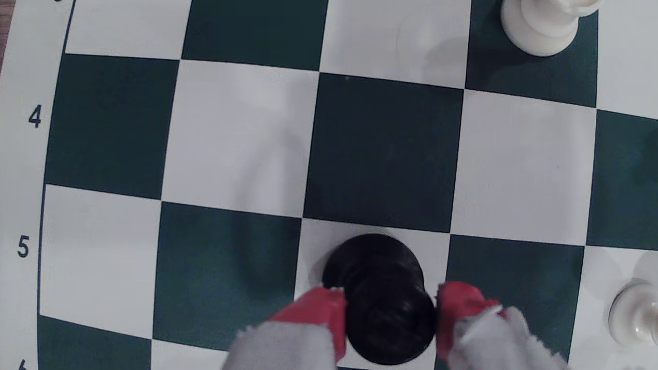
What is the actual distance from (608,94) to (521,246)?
4.8 cm

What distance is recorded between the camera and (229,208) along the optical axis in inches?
6.31

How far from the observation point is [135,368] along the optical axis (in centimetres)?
16.0

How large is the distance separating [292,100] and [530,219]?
6.8cm

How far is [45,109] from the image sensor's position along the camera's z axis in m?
0.162

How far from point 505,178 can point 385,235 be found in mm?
34

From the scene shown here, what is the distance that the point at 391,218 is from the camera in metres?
0.159

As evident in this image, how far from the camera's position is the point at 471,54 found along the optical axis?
16.0 cm

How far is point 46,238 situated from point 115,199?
0.99 inches

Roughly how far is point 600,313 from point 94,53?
15.6 centimetres

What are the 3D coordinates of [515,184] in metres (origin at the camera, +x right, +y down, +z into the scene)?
(0.047, 0.000, 0.159)

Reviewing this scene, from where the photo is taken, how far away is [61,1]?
0.535 feet

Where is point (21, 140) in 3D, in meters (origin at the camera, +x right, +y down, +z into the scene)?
(-0.089, -0.012, 0.162)

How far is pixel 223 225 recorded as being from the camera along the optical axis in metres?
0.160

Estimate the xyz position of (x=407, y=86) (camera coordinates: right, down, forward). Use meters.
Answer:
(0.020, -0.025, 0.160)

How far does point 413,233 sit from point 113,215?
0.257 feet

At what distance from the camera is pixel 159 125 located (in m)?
0.161

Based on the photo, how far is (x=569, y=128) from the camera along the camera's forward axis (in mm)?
159
